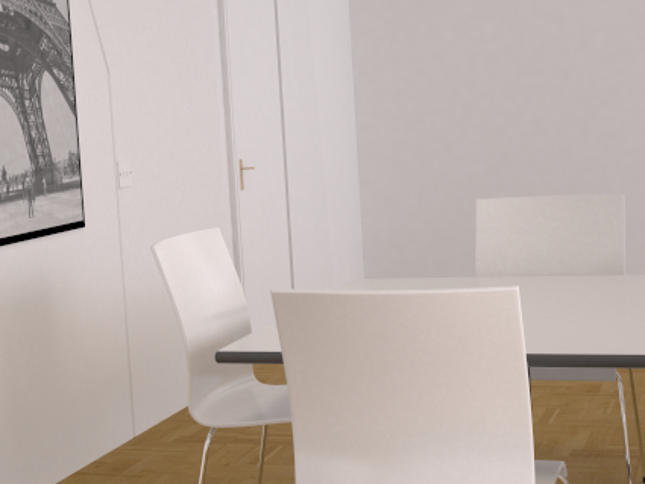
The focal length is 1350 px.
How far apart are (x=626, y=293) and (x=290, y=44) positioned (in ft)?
14.8

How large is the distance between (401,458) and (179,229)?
10.9ft

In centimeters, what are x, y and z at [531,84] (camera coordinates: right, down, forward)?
(134, -102, 880)

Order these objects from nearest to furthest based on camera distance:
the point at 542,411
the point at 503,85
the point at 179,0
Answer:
the point at 542,411 < the point at 179,0 < the point at 503,85

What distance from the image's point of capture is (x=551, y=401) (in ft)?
18.5

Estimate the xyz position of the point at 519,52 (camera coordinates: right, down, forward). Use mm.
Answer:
(1259, -1222, 8796)

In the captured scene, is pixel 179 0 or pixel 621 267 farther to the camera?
pixel 179 0

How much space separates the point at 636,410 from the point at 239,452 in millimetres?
1475

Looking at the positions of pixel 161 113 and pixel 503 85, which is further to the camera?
pixel 503 85

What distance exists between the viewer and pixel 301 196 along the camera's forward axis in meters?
7.99

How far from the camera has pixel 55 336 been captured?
4.73m

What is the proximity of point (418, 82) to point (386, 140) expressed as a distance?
0.44 m

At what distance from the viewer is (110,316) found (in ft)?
16.9

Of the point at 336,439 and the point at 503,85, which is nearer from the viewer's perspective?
the point at 336,439

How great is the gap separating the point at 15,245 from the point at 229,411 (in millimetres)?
1232

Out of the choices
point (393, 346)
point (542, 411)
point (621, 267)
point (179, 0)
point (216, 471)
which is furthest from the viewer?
point (179, 0)

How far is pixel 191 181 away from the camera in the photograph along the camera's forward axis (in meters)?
5.98

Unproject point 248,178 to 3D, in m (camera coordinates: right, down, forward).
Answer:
(-0.39, -0.34, 7.07)

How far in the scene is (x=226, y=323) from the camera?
3852 millimetres

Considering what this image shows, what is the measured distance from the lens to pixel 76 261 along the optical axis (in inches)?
193

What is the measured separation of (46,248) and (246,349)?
69.8 inches

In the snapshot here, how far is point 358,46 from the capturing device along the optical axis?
358 inches

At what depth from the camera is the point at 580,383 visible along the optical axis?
19.6 feet
